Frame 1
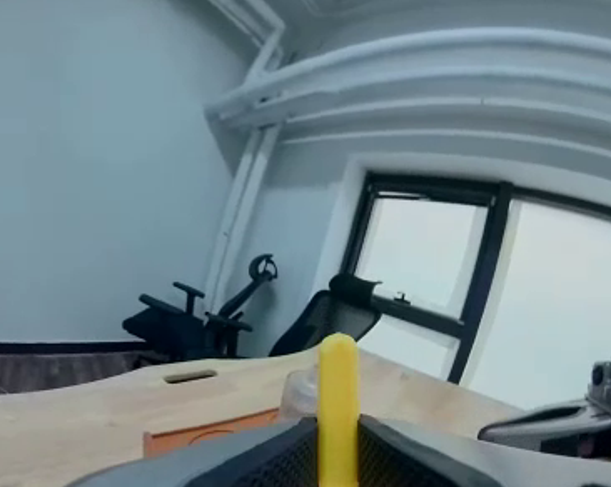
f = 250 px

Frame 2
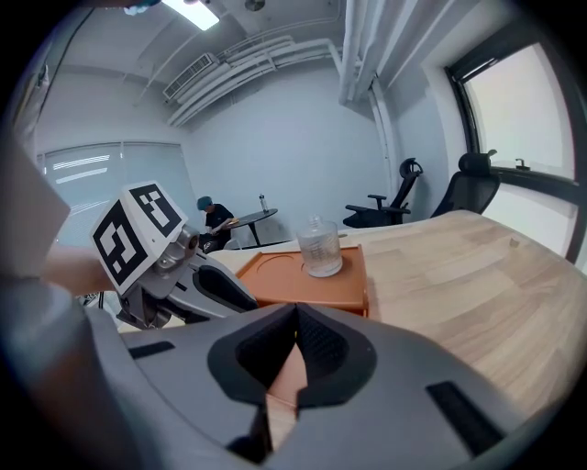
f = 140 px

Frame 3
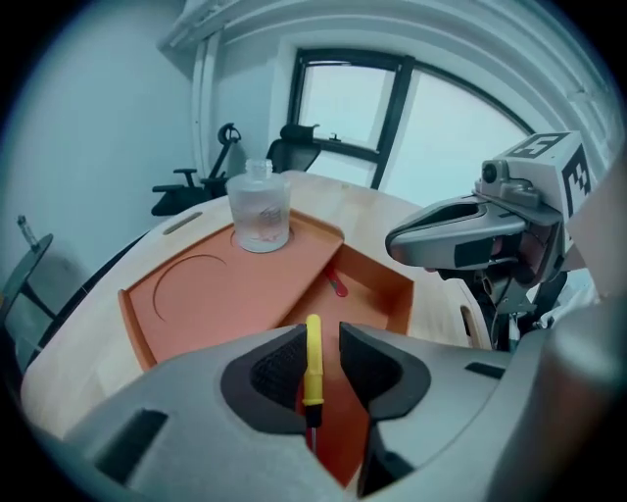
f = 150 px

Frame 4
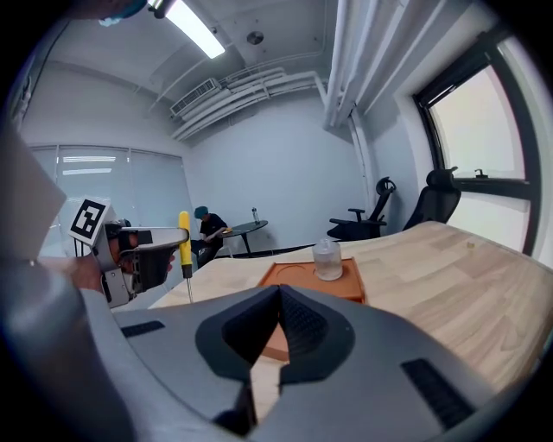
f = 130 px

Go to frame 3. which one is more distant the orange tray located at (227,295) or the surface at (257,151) surface at (257,151)
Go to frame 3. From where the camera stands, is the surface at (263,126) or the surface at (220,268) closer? surface at (220,268)
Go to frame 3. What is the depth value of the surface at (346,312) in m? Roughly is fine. 0.2
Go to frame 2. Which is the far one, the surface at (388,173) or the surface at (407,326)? surface at (388,173)
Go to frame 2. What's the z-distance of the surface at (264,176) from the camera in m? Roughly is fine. 2.0
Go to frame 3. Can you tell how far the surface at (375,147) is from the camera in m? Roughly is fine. 1.0
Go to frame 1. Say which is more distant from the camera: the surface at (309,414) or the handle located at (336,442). surface at (309,414)
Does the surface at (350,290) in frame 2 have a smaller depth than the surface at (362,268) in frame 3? Yep.
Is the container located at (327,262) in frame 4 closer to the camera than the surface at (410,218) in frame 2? Yep.
